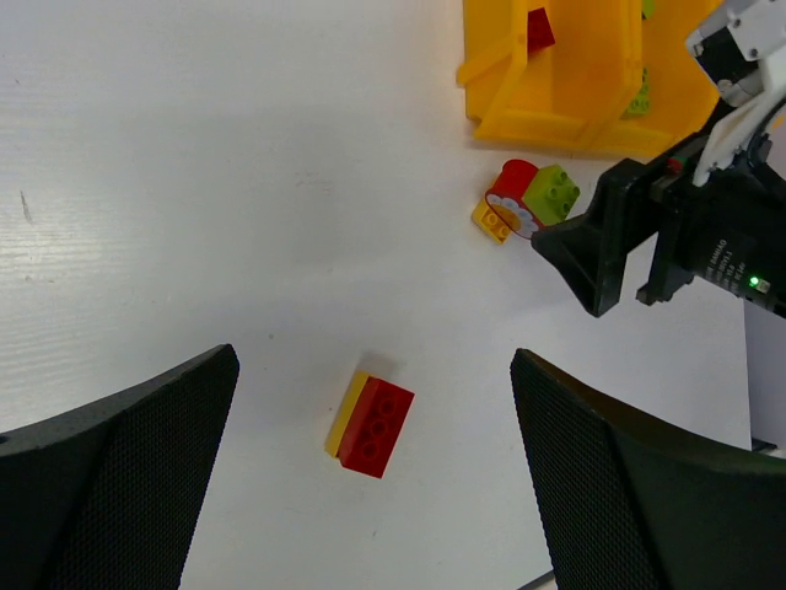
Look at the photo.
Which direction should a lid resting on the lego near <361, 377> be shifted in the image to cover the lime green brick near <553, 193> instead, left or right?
Right

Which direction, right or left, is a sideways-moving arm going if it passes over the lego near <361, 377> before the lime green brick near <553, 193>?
Right

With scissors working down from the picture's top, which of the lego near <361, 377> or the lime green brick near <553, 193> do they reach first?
The lime green brick

